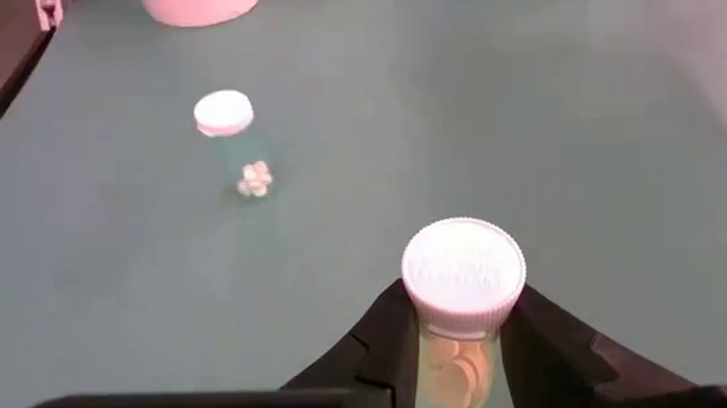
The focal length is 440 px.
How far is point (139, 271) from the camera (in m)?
0.230
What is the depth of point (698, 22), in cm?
38.3
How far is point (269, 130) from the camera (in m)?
0.294
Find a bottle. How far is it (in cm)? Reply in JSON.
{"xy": [222, 110], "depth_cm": 21.6}
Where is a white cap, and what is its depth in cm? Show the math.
Position in the image: (464, 263)
Edges: (403, 278), (524, 278)
Size in the image = 524 - 403 = 121 px
Physical size ≈ 2.6 cm
Depth = focal length · physical size / size in the image = 440 · 2.6 / 121 = 9.5 cm
